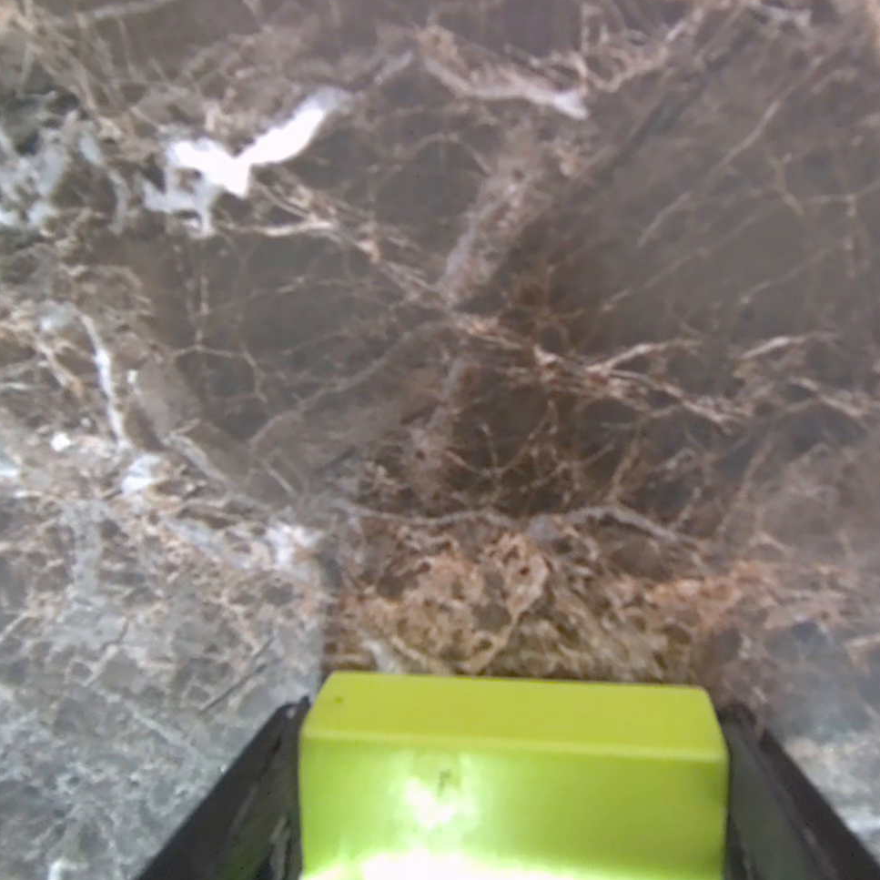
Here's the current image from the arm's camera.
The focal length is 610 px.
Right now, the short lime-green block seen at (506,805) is 1.3 cm from the gripper tips.
